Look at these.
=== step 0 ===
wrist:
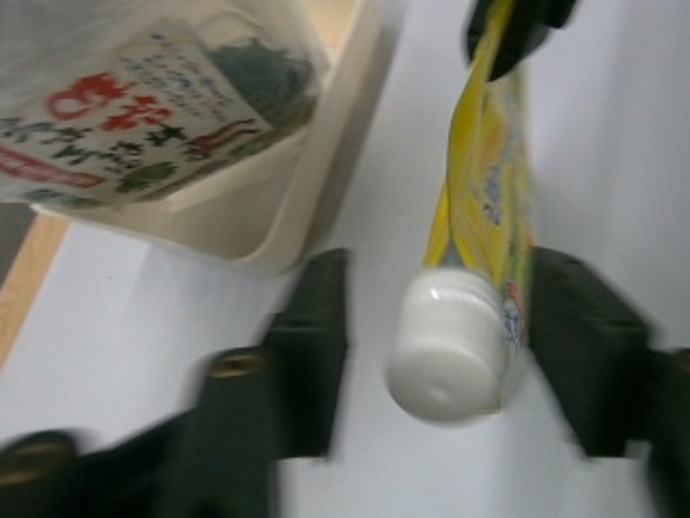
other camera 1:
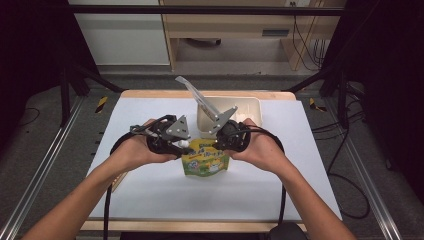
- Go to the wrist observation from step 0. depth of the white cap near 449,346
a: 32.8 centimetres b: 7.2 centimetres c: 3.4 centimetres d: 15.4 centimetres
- b
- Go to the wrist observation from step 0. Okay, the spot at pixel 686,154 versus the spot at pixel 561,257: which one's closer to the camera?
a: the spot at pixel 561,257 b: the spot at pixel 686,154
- a
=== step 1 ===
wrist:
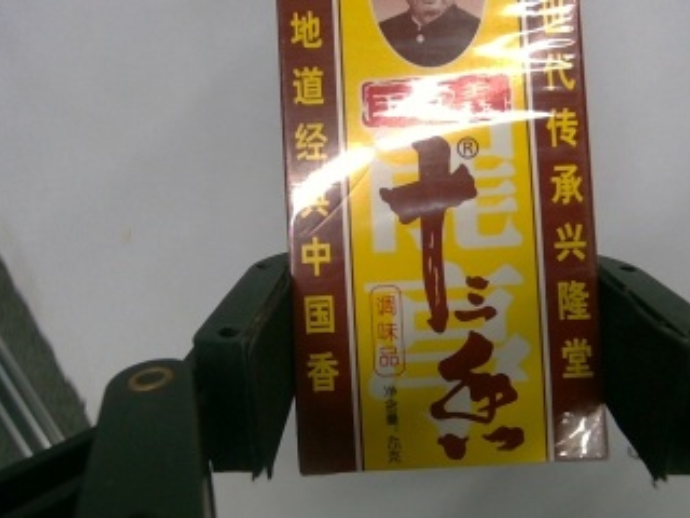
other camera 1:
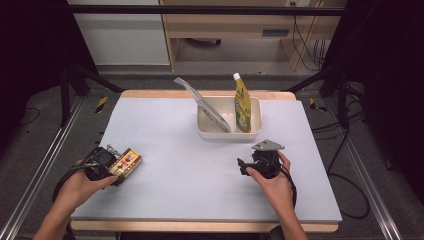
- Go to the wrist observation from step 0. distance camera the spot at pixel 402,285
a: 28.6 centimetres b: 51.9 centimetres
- a
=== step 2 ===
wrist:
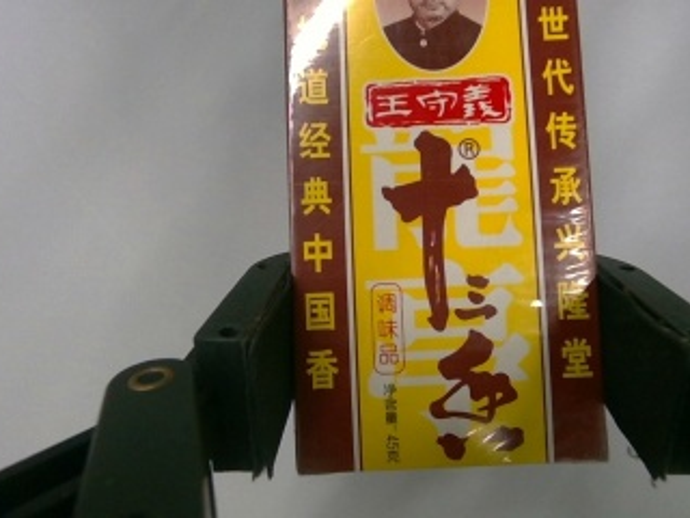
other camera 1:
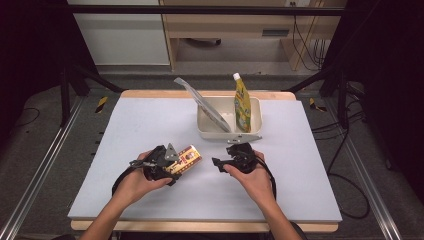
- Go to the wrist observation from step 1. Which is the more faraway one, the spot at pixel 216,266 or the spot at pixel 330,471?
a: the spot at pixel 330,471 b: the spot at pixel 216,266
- b
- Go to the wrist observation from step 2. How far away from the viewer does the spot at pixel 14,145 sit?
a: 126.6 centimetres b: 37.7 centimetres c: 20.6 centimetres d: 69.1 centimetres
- c
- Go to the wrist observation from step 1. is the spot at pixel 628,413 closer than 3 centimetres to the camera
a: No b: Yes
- a
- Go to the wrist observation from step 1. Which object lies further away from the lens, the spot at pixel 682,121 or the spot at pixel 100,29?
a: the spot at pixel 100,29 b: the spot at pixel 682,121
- a
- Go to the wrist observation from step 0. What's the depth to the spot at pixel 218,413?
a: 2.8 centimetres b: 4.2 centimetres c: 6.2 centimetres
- c
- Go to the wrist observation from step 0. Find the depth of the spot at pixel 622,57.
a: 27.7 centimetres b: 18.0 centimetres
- a
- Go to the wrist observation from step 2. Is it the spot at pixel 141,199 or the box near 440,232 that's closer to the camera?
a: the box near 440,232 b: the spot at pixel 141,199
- a
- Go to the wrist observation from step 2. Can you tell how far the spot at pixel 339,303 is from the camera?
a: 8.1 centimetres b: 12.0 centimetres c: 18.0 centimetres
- a
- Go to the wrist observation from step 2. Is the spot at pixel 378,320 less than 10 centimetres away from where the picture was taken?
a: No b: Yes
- b
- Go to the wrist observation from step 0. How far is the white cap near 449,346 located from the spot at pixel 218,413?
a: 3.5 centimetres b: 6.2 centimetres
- a
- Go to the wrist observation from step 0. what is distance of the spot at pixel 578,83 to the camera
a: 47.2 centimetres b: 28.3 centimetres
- b
